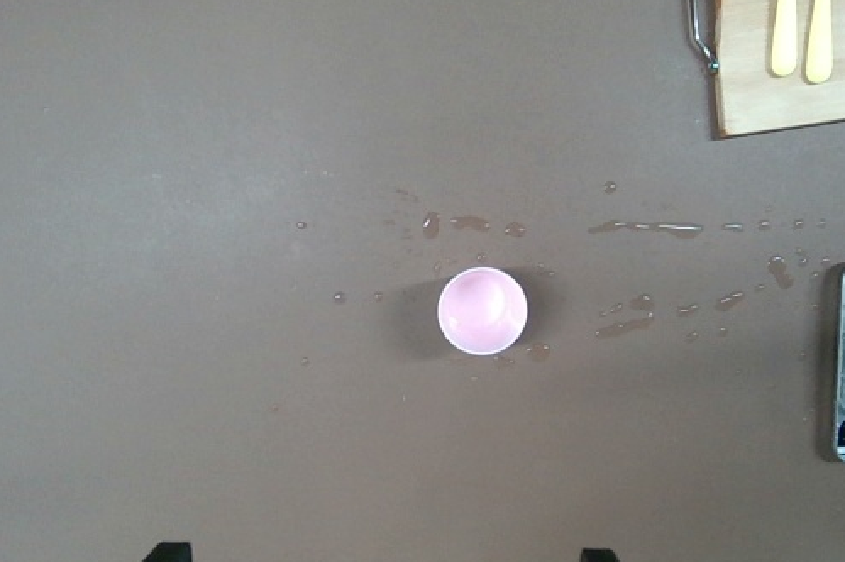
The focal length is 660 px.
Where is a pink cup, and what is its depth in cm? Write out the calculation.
Pixel: (481, 303)
Opposite edges: (437, 311), (527, 311)
Apparent span = 527 - 437 = 90 px
True span: about 7.8 cm
Distance from the camera = focal length * true span / apparent span = 660 * 7.8 / 90 = 57.2 cm
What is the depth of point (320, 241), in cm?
64.4
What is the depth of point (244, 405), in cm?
67.4
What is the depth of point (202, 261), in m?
0.65
